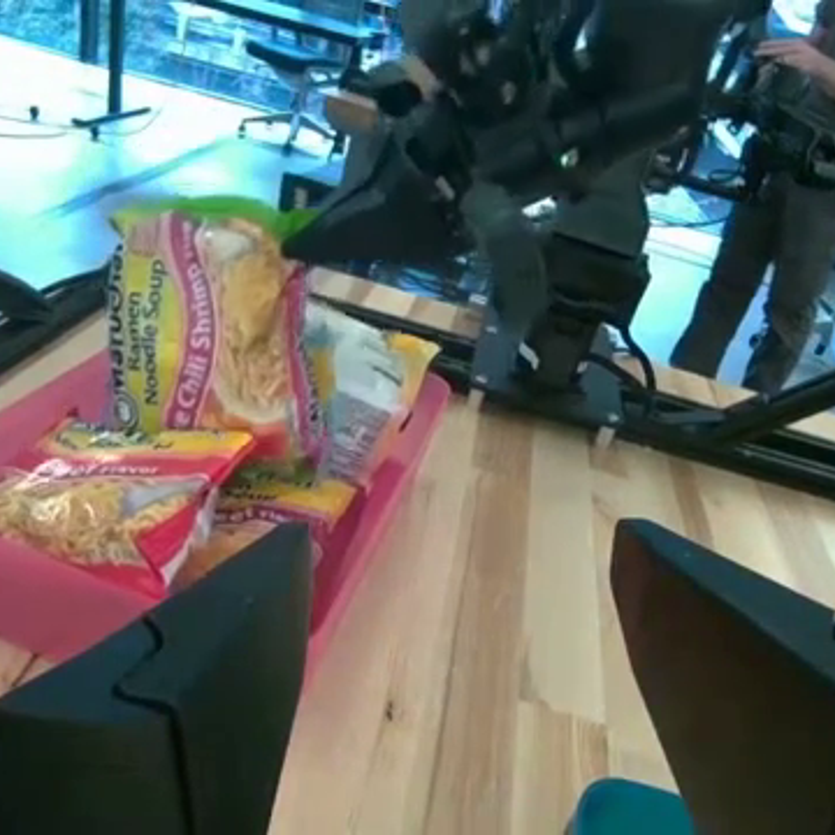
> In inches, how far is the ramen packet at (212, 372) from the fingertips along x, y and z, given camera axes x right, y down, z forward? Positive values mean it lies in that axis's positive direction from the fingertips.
(-4.0, -1.7, 9.8)
